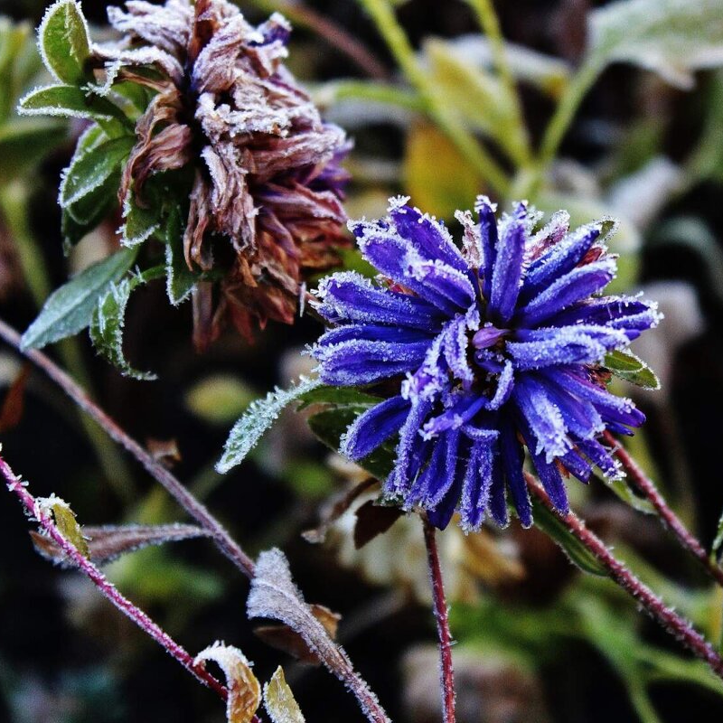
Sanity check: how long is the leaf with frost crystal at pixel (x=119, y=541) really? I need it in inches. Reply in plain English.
End to end, the leaf with frost crystal at pixel (x=119, y=541) spans about 1.2 in.
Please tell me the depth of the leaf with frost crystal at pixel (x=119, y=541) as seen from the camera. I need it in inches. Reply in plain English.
The picture puts the leaf with frost crystal at pixel (x=119, y=541) at a depth of 10.5 in.
